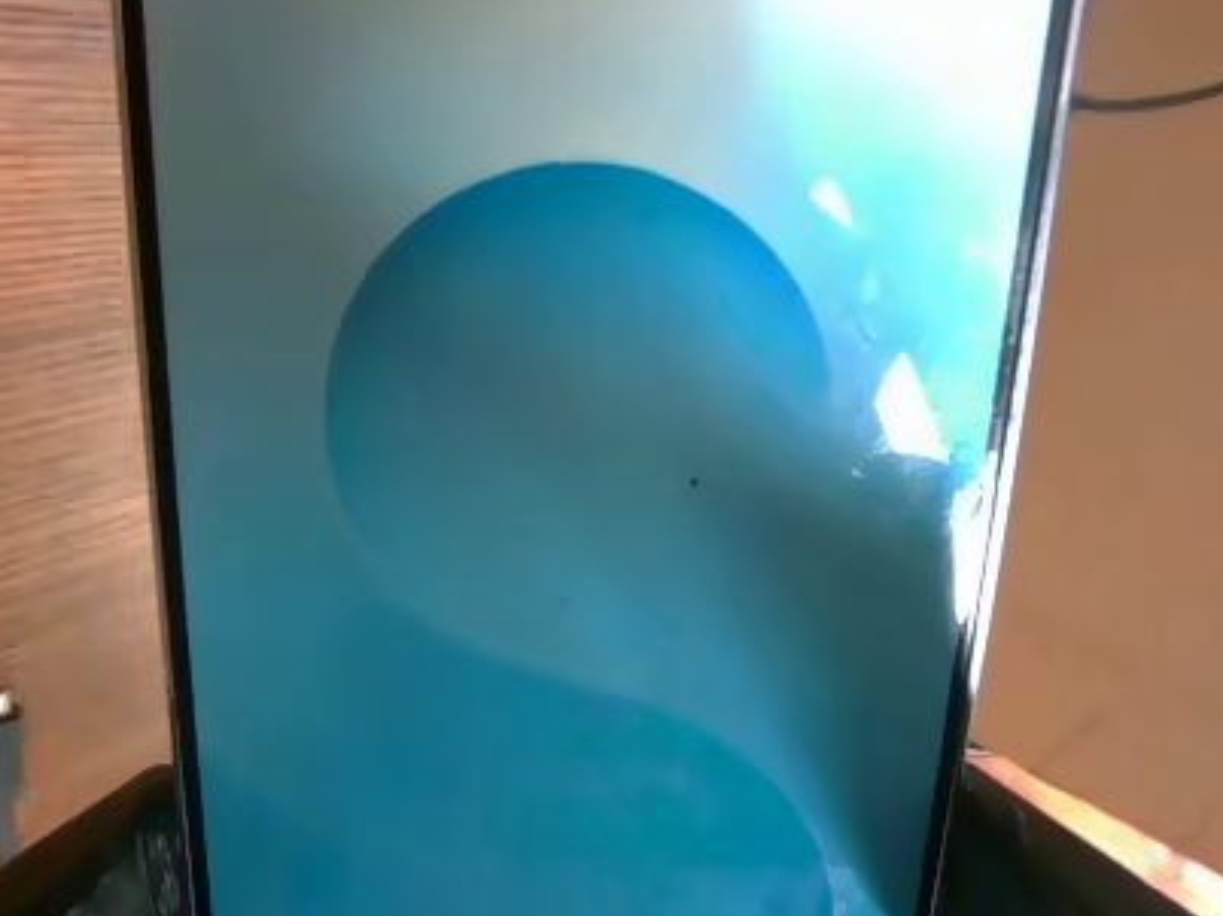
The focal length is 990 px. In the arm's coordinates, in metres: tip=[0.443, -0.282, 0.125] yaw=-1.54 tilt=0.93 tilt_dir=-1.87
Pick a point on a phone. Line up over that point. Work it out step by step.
Phone: at (591, 174)
Spot straight below the gripper: (552, 814)
Gap right in the picture ≈ 0.019 m
Gap up in the picture ≈ 0.055 m
Picture right, in the arm's axes = (cos(yaw), sin(yaw)) = (cos(-1.54), sin(-1.54)) = (0.031, -1.000)
Picture up, in the arm's axes = (-sin(yaw), cos(yaw)) = (1.000, 0.031)
Move = gap right × picture right + gap up × picture up = 0.019 × (0.031, -1.000) + 0.055 × (1.000, 0.031) = (0.056, -0.017) m
New position = tip + move = (0.443, -0.282) + (0.056, -0.017) = (0.499, -0.299) m
Length of the move = √(0.056² + (-0.017)²) = 0.059 m
Lined up before moving (within 0.02 m)? 0.059 ≥ 0.02, so no
